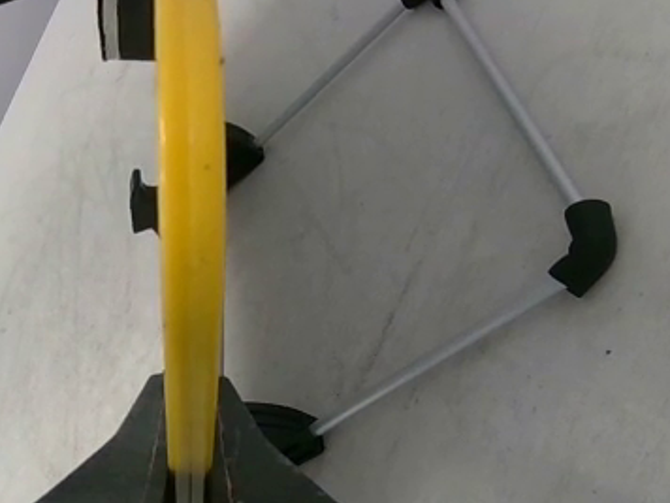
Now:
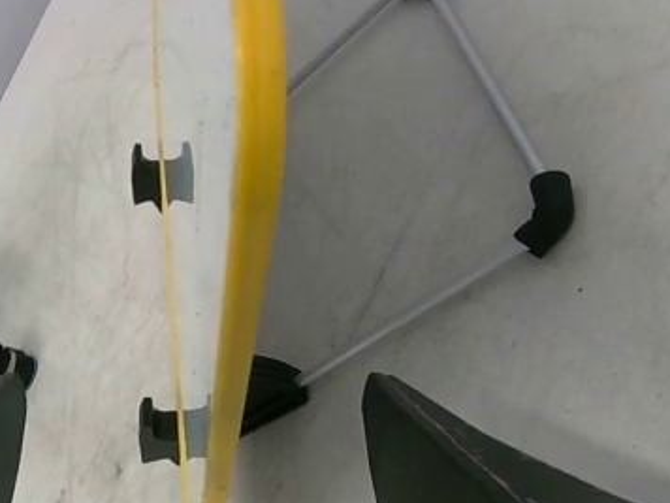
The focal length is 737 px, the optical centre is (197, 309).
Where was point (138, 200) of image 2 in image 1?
[137, 228]
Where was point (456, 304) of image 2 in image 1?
[470, 358]
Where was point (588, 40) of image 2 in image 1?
[617, 65]
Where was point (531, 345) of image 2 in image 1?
[553, 412]
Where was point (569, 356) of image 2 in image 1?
[596, 429]
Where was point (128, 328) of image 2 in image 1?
[130, 359]
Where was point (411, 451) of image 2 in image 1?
on the gripper
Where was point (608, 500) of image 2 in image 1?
on the gripper
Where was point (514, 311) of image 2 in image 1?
[535, 372]
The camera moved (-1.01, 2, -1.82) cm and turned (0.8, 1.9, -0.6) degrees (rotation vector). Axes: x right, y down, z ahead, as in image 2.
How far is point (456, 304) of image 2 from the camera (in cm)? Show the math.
In image 1: (470, 358)
Lens distortion: small
Without the rotation = (470, 358) rotated by (-0.8, -1.9, 0.6) degrees = (442, 370)
Disparity in y = 370 - 304 = 66 px
Pixels from centre = 370 - 309 = 61 px
Depth = (focal length * move down - pixels from centre * move ahead) / disparity = (737 * 2 - 61 * (-1.82)) / 66 = (1474 - (-111.02)) / 66 = 1585.02 / 66 = 24.0 cm
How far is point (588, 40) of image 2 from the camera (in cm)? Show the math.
In image 1: (617, 65)
Lens distortion: small
Without the rotation = (617, 65) rotated by (-0.8, -1.9, 0.6) degrees = (586, 85)
Disparity in y = 85 - 40 = 45 px
Pixels from centre = 85 - 309 = -224 px
Depth = (focal length * move down - pixels from centre * move ahead) / disparity = (737 * 2 - (-224) * (-1.82)) / 45 = (1474 - 407.68) / 45 = 1066.32 / 45 = 23.7 cm
